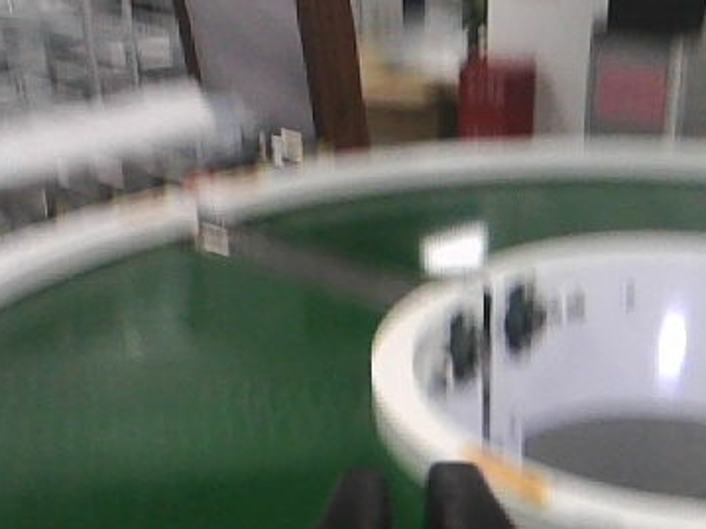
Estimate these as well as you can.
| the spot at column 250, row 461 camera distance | 0.83 m |
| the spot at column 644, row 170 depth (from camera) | 1.66 m |
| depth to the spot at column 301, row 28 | 2.00 m |
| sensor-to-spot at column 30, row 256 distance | 1.23 m |
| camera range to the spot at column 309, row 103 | 2.08 m |
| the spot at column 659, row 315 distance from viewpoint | 1.19 m |
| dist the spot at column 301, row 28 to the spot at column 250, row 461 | 1.34 m |
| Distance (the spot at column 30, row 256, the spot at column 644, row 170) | 1.01 m |
